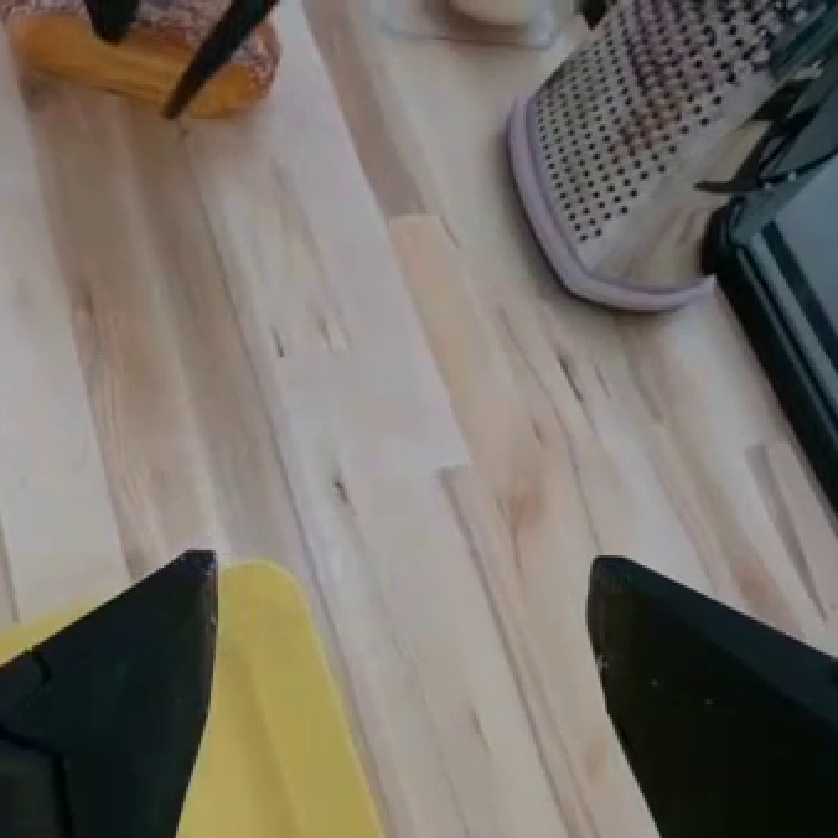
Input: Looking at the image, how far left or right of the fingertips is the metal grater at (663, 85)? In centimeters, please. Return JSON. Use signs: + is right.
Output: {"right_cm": 15.1}
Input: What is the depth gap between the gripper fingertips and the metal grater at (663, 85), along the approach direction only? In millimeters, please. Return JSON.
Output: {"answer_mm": 333}
